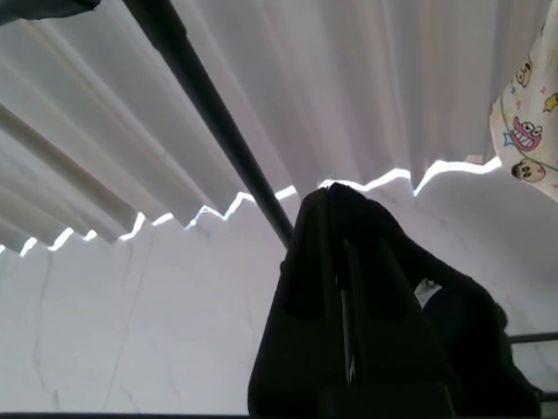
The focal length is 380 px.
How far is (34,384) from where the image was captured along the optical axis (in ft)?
4.776

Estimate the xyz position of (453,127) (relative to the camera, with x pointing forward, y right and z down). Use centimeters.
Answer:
(109.8, 52.8, -24.6)

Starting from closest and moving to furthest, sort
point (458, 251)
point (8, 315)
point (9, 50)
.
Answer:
1. point (9, 50)
2. point (458, 251)
3. point (8, 315)

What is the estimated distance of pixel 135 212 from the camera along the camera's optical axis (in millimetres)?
1662

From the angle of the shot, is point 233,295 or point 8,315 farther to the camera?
point 8,315

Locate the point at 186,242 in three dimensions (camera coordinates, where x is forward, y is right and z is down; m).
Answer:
(1.530, -0.368, 0.135)

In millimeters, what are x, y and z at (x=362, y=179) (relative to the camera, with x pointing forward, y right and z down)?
(1363, 307, -108)

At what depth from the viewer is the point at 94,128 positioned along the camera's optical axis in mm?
1178

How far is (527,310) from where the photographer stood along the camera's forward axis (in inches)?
39.86

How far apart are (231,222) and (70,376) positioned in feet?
2.690

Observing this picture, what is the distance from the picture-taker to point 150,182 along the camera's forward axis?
1387 mm

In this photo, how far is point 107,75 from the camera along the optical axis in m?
0.995

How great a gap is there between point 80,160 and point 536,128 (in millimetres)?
1313

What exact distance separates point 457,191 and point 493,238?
199mm

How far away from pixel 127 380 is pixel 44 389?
36.6 centimetres

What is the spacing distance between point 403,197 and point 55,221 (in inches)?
58.61

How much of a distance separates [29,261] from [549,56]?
6.731 ft

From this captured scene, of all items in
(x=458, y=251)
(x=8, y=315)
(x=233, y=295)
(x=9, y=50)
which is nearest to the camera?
(x=9, y=50)

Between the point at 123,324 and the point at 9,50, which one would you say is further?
the point at 123,324

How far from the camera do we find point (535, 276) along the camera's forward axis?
3.441 ft

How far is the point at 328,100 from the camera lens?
3.380 feet

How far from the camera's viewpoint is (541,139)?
47.6 centimetres

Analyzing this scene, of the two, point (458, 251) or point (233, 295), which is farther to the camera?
point (233, 295)
